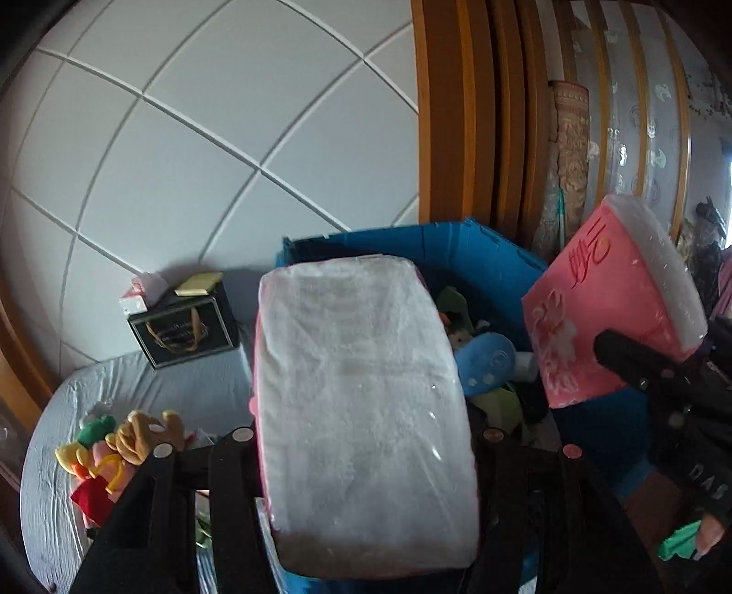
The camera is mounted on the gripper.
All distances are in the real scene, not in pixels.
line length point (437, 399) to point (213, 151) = 736mm.
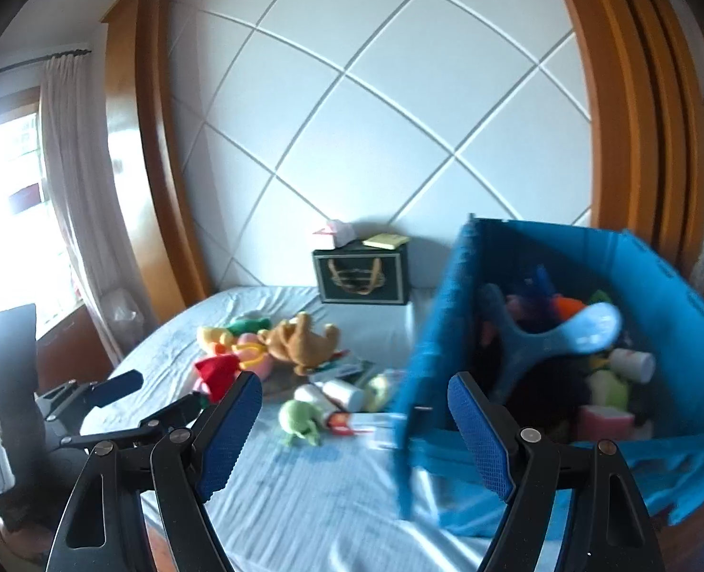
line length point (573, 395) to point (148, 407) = 874mm.
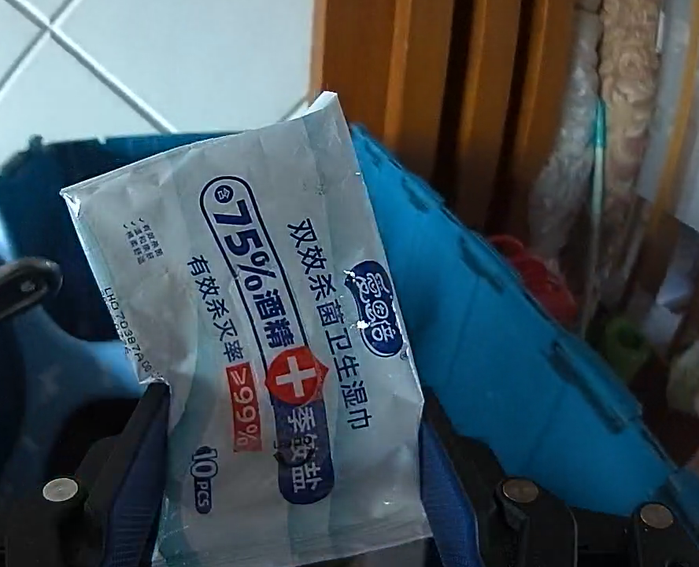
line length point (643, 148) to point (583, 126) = 203mm.
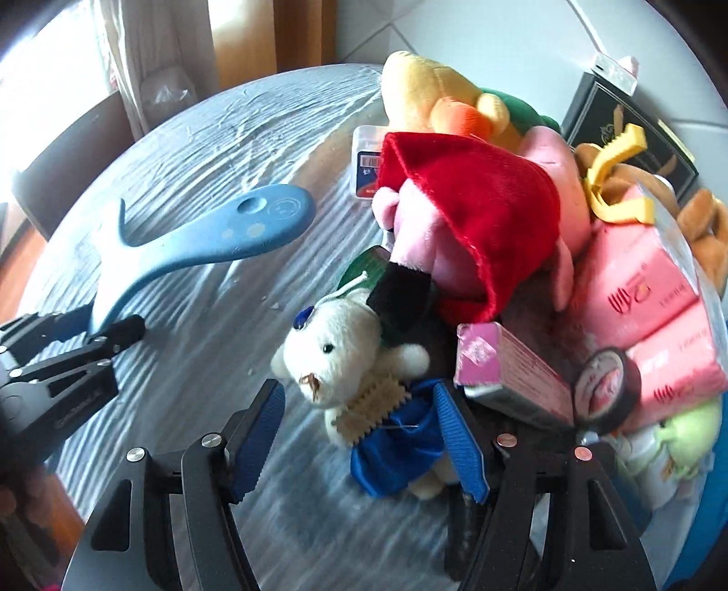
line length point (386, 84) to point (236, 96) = 371mm.
